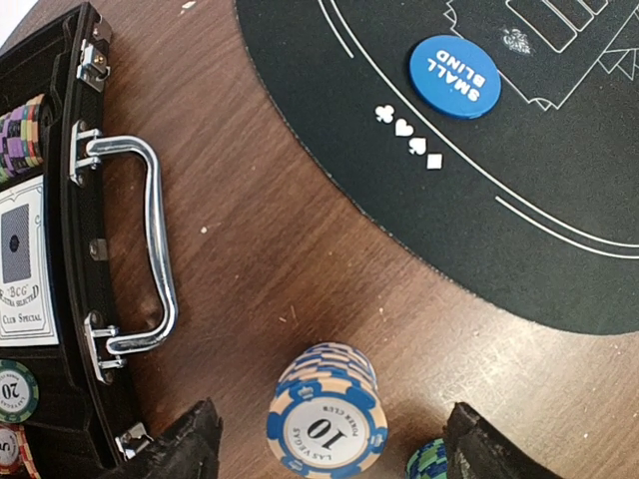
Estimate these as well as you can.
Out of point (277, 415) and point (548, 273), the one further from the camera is point (548, 273).
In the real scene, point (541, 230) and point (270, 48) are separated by 166 millimeters, point to point.
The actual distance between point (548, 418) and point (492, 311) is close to 79 millimeters.
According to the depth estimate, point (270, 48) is 152 millimeters from the camera.
